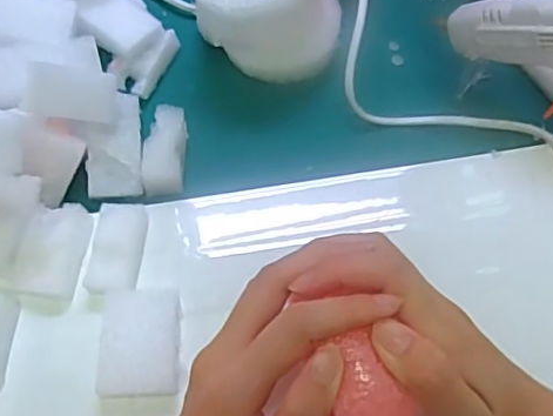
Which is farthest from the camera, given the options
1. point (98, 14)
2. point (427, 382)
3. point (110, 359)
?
point (98, 14)

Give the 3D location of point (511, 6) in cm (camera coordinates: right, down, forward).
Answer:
(12.4, -10.7, 34.3)

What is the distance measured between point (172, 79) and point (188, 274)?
142 mm

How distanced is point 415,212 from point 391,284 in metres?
0.137

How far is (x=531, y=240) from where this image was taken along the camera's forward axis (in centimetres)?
36.2

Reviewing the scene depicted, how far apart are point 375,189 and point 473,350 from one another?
0.487 ft

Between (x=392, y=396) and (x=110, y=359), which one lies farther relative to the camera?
(x=110, y=359)

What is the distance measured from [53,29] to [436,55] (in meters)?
0.239

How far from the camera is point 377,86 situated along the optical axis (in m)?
0.420

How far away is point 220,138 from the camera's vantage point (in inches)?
16.13

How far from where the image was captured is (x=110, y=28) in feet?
1.367

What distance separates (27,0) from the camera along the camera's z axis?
396mm

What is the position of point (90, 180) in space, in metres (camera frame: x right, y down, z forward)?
(-0.104, -0.016, 0.378)

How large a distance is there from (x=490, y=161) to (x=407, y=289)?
0.167 meters

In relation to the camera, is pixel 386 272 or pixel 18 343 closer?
pixel 386 272

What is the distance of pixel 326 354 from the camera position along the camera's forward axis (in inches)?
9.34

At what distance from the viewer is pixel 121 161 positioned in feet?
1.247

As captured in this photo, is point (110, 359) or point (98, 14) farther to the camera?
point (98, 14)

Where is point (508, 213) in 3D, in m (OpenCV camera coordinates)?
(0.132, 0.003, 0.369)

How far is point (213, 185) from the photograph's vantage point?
1.277 ft

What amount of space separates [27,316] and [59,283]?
0.023 meters

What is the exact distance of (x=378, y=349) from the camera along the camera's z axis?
0.240m

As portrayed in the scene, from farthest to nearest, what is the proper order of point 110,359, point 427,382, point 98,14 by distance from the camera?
point 98,14
point 110,359
point 427,382
